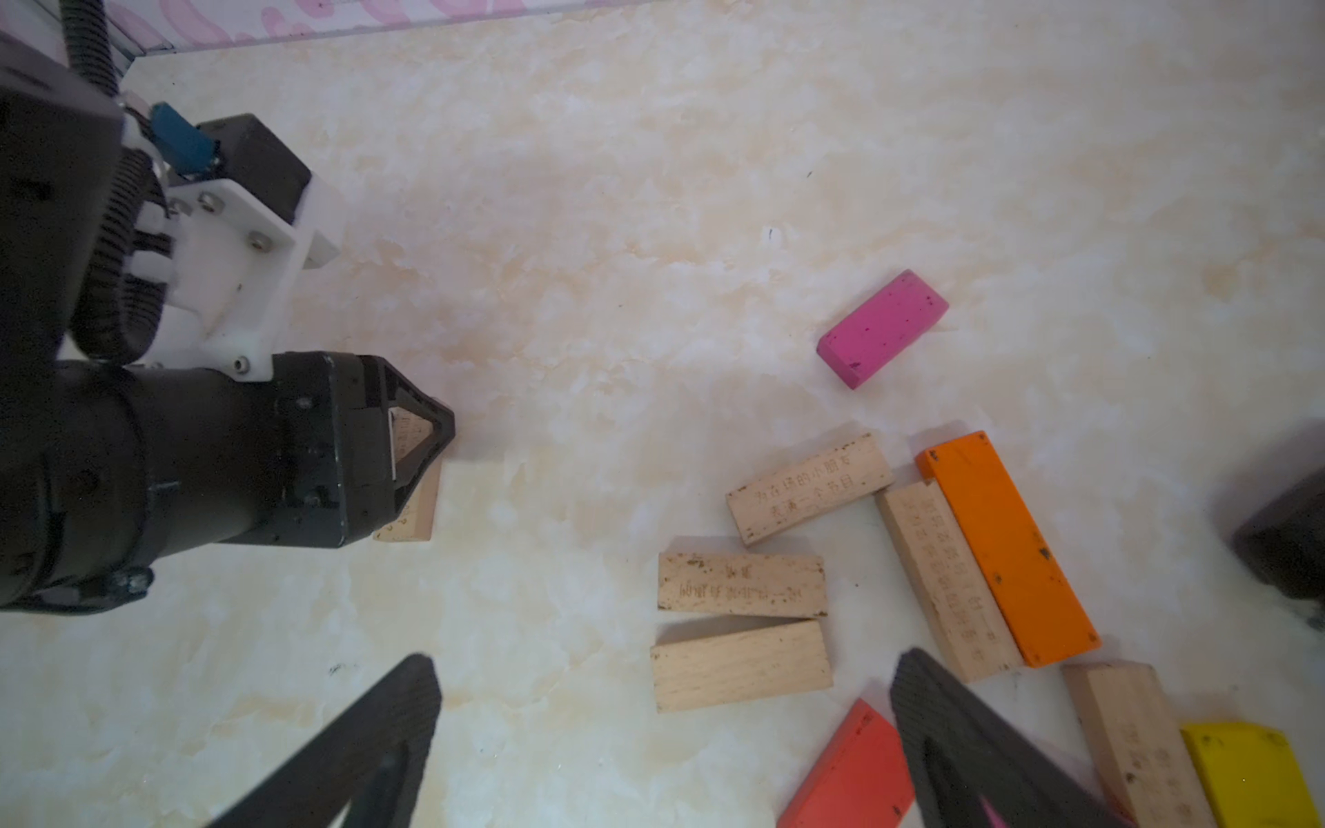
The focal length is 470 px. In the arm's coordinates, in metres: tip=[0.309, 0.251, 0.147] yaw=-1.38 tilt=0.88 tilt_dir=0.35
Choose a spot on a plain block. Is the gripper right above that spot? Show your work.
Plain block: at (743, 664)
Going straight down, the gripper lands at: (708, 652)
Offset right in the picture ~ 0.016 m
Offset up in the picture ~ -0.004 m
Picture right, in the arm's axes = (cos(yaw), sin(yaw)) = (cos(-1.38), sin(-1.38)) = (0.190, -0.982)
Picture up, in the arm's axes = (-sin(yaw), cos(yaw)) = (0.982, 0.190)
Move = offset right * picture right + offset up * picture up = 0.016 * (0.190, -0.982) + (-0.004) * (0.982, 0.190) = (-0.001, -0.016) m
Goal = tip + move = (0.309, 0.251) + (-0.001, -0.016) = (0.308, 0.235) m
Distance to move = sqrt((-0.001)**2 + (-0.016)**2) = 0.016 m
Lined up (within 0.02 m)? 0.016 < 0.02, so yes
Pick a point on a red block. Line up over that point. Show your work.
Red block: at (854, 774)
Going straight down, the gripper lands at: (708, 652)
Offset right in the picture ~ 0.057 m
Offset up in the picture ~ -0.039 m
Picture right, in the arm's axes = (cos(yaw), sin(yaw)) = (cos(-1.38), sin(-1.38)) = (0.190, -0.982)
Picture up, in the arm's axes = (-sin(yaw), cos(yaw)) = (0.982, 0.190)
Move = offset right * picture right + offset up * picture up = 0.057 * (0.190, -0.982) + (-0.039) * (0.982, 0.190) = (-0.027, -0.063) m
Goal = tip + move = (0.309, 0.251) + (-0.027, -0.063) = (0.282, 0.188) m
Distance to move = sqrt((-0.027)**2 + (-0.063)**2) = 0.069 m
Lined up before the move (within 0.02 m)? 0.069 >= 0.02, so no
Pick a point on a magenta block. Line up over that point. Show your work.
Magenta block: at (881, 329)
Going straight down, the gripper lands at: (708, 652)
Offset right in the picture ~ 0.094 m
Offset up in the picture ~ 0.142 m
Picture right, in the arm's axes = (cos(yaw), sin(yaw)) = (cos(-1.38), sin(-1.38)) = (0.190, -0.982)
Picture up, in the arm's axes = (-sin(yaw), cos(yaw)) = (0.982, 0.190)
Move = offset right * picture right + offset up * picture up = 0.094 * (0.190, -0.982) + 0.142 * (0.982, 0.190) = (0.157, -0.065) m
Goal = tip + move = (0.309, 0.251) + (0.157, -0.065) = (0.466, 0.186) m
Distance to move = sqrt(0.157**2 + (-0.065)**2) = 0.170 m
Lined up before the move (within 0.02 m)? 0.170 >= 0.02, so no
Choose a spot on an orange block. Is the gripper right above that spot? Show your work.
Orange block: at (1009, 550)
Going straight down, the gripper lands at: (708, 652)
Offset right in the picture ~ 0.130 m
Offset up in the picture ~ 0.039 m
Picture right, in the arm's axes = (cos(yaw), sin(yaw)) = (cos(-1.38), sin(-1.38)) = (0.190, -0.982)
Picture up, in the arm's axes = (-sin(yaw), cos(yaw)) = (0.982, 0.190)
Move = offset right * picture right + offset up * picture up = 0.130 * (0.190, -0.982) + 0.039 * (0.982, 0.190) = (0.063, -0.120) m
Goal = tip + move = (0.309, 0.251) + (0.063, -0.120) = (0.372, 0.131) m
Distance to move = sqrt(0.063**2 + (-0.120)**2) = 0.136 m
Lined up (within 0.02 m)? 0.136 >= 0.02, so no
